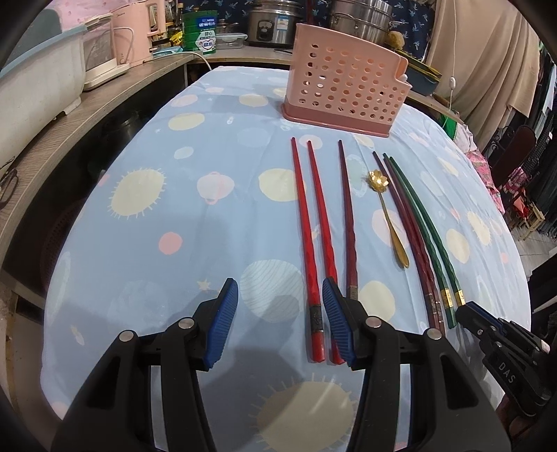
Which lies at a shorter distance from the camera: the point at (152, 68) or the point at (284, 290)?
The point at (284, 290).
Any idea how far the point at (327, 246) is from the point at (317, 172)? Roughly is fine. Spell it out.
Nine centimetres.
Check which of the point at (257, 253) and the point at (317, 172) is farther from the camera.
The point at (317, 172).
